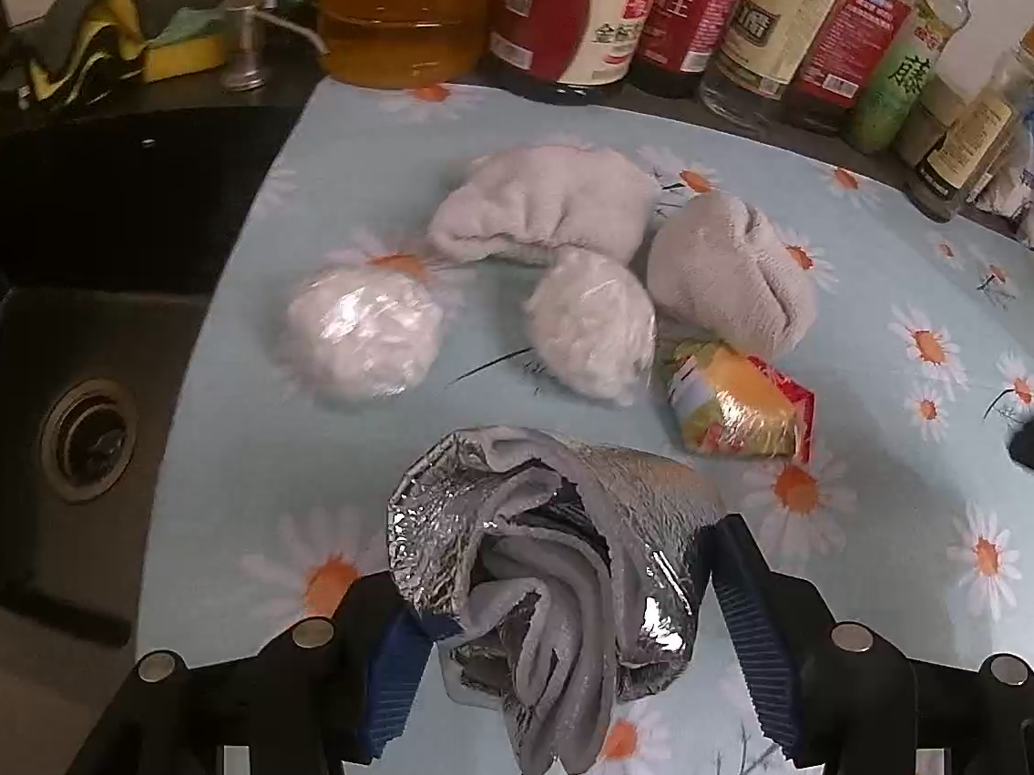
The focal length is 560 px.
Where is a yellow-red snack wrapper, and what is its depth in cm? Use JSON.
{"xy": [736, 408], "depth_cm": 21.5}
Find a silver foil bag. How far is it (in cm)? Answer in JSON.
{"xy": [549, 554], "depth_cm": 8.5}
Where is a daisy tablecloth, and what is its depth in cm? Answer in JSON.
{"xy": [905, 290], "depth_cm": 32.6}
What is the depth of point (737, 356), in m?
0.223
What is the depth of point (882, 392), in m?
0.271
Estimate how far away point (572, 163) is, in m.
0.240
